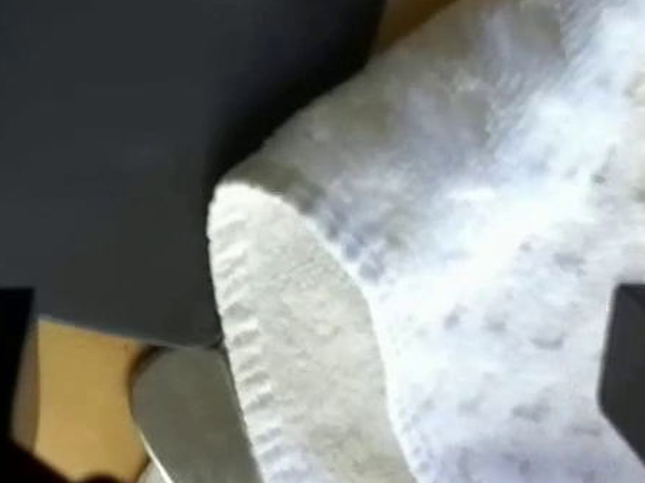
Relative to the camera, the partly hidden metal strip @ (x=204, y=430) sits at a depth of 0.22 meters.
From where the picture was taken, the dark spatula @ (x=46, y=56) is about 0.16 meters away.
The image puts point (x=424, y=131) at a depth of 0.19 meters.
The distance between the lens and point (x=185, y=348) is 0.22 meters.
The distance between the lens and point (x=78, y=12) is 0.16 meters.
The camera sees point (x=375, y=186) at a depth of 0.18 meters.
Relative to the camera, point (x=123, y=384) sits at a depth of 0.22 meters.
